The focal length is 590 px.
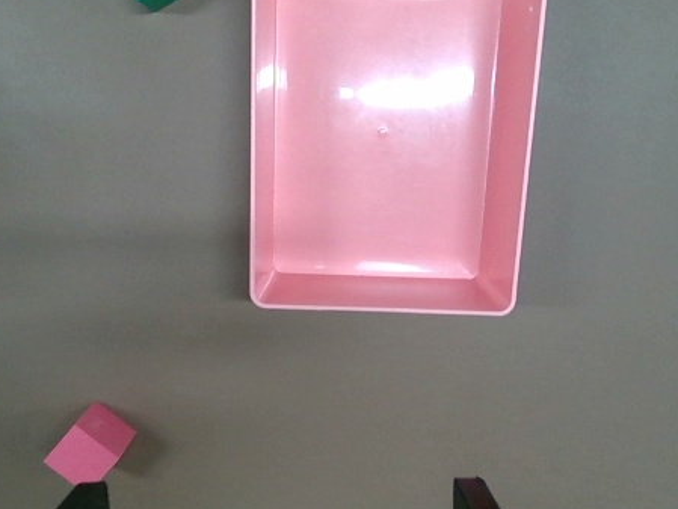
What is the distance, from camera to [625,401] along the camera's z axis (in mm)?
655

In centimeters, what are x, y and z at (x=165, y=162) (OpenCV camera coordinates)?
(-18.0, -9.5, 60.3)

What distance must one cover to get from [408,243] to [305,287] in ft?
0.40

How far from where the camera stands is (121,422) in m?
0.66

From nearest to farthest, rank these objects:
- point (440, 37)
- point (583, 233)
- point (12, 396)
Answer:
point (440, 37) → point (583, 233) → point (12, 396)

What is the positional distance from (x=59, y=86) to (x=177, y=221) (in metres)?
0.18

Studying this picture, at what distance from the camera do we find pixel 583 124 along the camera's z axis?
1.948 feet

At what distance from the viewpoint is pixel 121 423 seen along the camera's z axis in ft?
2.17

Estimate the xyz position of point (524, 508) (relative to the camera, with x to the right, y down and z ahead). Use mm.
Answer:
(220, 301, 685)

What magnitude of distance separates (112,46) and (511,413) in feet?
1.89

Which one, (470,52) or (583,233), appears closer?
(470,52)

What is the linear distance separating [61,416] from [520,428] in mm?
531

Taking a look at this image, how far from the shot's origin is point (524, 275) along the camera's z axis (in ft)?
2.05

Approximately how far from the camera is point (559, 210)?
2.006 feet

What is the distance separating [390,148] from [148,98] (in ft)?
0.82

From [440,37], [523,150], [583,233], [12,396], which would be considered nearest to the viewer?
[523,150]

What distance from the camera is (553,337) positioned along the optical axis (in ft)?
2.10

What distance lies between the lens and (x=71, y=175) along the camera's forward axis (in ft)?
1.99

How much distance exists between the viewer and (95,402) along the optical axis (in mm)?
660

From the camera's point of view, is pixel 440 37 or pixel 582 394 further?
pixel 582 394

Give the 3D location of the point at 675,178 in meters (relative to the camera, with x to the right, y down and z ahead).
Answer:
(0.342, -0.077, 0.604)

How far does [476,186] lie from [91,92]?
1.324 feet
